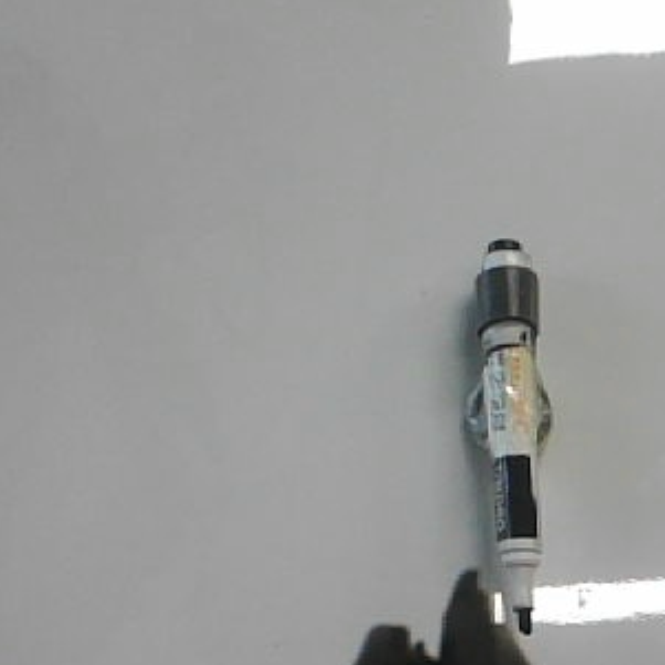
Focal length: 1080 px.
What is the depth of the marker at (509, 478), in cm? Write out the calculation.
True size ≈ 12.6 cm
Endpoints: (509, 239), (509, 615)
Apparent size = 615 − 239 = 376 px
Distance from the camera = focal length × true size ÷ apparent size = 1080 × 12.6 ÷ 376 = 36.2 cm
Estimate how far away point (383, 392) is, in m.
0.382
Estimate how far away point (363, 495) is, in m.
0.376
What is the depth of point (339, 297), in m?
0.387
